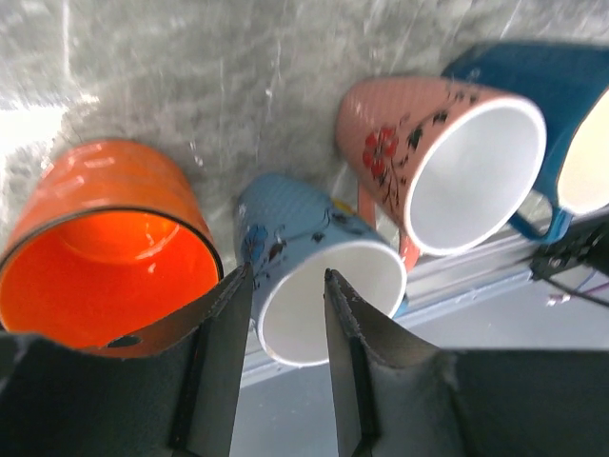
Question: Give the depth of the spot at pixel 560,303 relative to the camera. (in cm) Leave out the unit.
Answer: 54.1

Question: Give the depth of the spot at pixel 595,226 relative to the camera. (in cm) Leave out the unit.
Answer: 44.3

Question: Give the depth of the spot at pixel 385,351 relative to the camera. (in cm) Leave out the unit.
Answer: 7.0

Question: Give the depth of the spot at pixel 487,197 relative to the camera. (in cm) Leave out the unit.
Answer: 20.3

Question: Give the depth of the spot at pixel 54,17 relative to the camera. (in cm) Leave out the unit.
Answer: 16.5

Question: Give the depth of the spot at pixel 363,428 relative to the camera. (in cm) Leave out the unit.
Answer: 6.4

